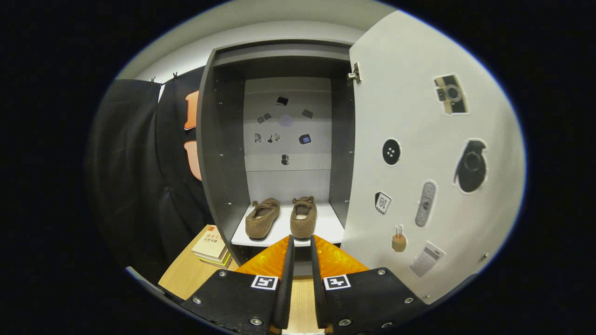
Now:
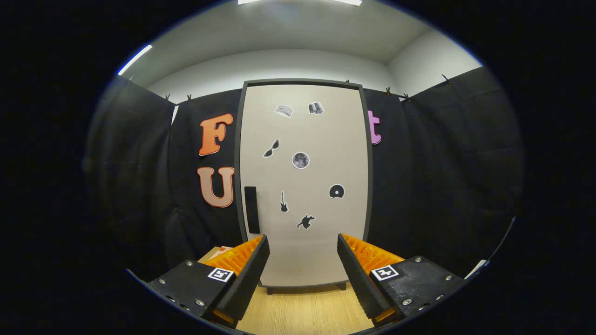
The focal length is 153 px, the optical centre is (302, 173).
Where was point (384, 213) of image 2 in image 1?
hidden
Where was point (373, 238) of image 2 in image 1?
hidden
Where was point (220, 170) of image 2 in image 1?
hidden
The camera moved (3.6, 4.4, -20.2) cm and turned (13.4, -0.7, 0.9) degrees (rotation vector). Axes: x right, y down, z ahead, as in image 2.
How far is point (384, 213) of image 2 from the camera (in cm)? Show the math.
Same point in image 1: hidden, so can't triangulate
Depth ≈ 103.2 cm
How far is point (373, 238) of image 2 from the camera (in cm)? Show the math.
Same point in image 1: hidden, so can't triangulate
Depth ≈ 104.1 cm
